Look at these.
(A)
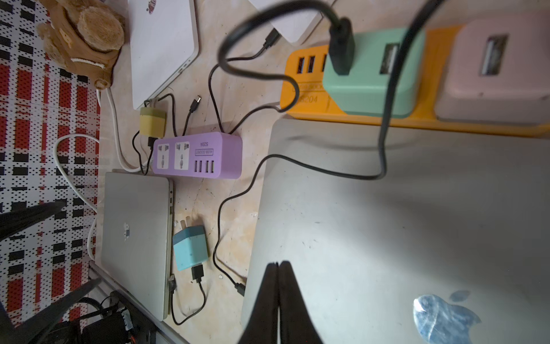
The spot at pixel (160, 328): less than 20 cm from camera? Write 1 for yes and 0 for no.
0
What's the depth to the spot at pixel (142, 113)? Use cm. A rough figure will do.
roughly 33 cm
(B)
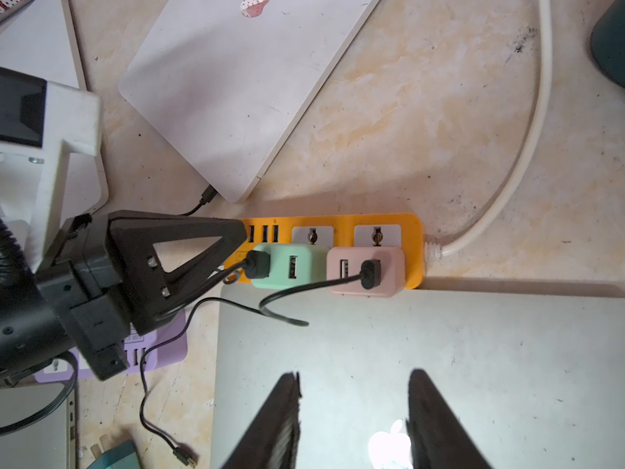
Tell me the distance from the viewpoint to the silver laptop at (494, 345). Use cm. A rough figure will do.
roughly 18 cm
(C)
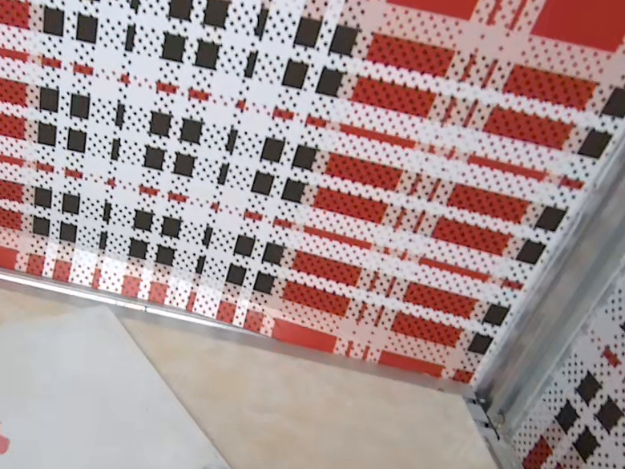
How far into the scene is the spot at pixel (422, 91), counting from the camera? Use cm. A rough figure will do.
roughly 52 cm
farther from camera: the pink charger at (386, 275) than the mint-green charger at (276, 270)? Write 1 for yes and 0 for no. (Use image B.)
0
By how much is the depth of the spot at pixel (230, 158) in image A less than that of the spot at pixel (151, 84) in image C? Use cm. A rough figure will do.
25 cm
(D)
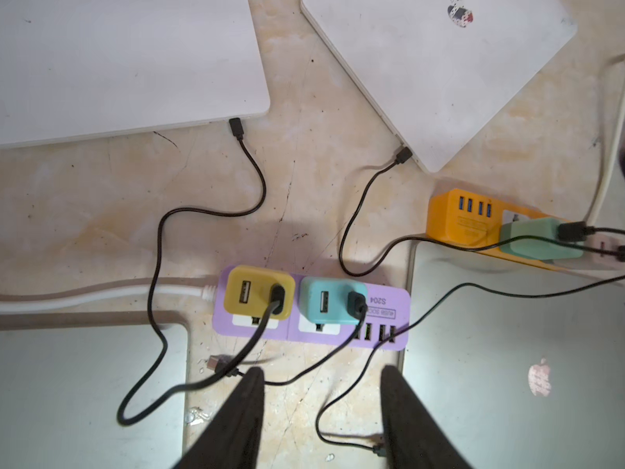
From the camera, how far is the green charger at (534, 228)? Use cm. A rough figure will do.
roughly 22 cm
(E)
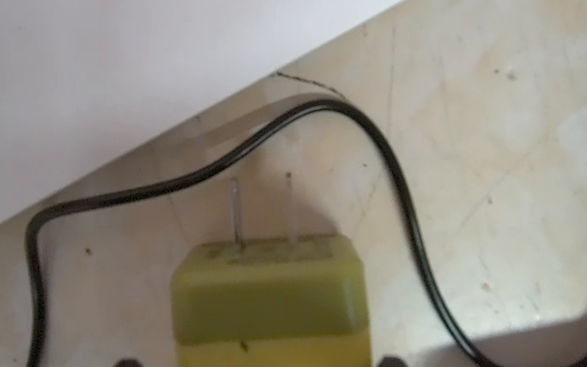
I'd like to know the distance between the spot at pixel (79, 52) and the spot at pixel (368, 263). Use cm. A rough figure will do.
roughly 9 cm
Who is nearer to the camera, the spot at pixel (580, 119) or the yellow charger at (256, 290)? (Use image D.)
the yellow charger at (256, 290)
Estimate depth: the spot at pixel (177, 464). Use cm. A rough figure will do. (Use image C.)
roughly 38 cm
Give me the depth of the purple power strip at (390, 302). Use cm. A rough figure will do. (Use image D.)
roughly 22 cm
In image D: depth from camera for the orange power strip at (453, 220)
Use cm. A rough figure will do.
roughly 24 cm
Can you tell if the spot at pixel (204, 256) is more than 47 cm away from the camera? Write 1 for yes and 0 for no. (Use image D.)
0
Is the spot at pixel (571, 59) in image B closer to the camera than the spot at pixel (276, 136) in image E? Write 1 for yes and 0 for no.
0
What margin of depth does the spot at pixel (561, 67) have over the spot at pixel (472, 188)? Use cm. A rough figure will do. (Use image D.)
roughly 5 cm
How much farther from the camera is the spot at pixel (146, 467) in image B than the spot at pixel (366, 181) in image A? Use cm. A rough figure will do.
16 cm
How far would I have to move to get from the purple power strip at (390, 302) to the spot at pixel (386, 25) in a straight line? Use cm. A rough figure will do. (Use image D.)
roughly 26 cm
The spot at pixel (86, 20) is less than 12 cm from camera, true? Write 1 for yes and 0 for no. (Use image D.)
0
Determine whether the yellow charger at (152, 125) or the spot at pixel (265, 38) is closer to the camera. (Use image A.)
the spot at pixel (265, 38)
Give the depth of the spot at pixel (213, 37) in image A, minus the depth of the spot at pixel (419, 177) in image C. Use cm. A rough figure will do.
-28 cm
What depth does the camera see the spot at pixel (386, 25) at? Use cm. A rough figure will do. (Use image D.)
roughly 27 cm
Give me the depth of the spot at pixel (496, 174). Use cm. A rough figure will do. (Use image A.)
roughly 11 cm
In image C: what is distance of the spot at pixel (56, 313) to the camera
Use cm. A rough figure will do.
roughly 49 cm
